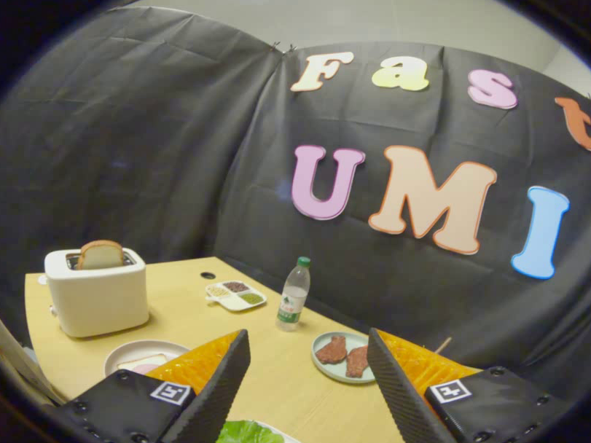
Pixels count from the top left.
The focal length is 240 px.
**Compute the norm of the vector from the surface at x=175, y=377 to the surface at x=365, y=316. (in centimetres)**
75.9

**is there a small divided dish here
Return a boolean.**
True

**Depth of the surface at x=378, y=242 from the viewer (centimetres)?**
70.6

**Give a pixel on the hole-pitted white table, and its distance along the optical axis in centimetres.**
Not in frame

